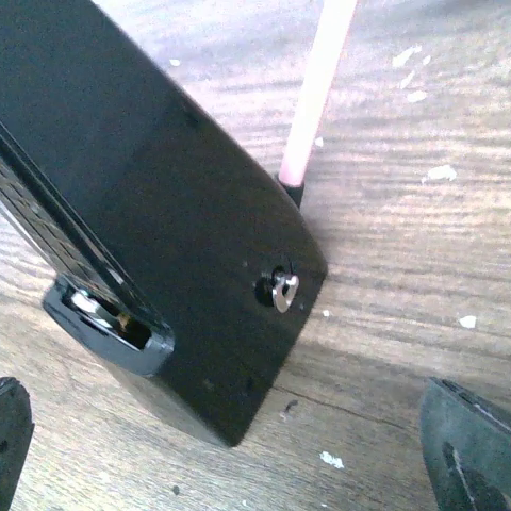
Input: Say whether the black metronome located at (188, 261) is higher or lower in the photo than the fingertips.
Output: Higher.
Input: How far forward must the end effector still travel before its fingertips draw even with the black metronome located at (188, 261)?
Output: 52 millimeters.
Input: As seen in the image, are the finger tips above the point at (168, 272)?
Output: No.
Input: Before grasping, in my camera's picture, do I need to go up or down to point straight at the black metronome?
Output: Up.
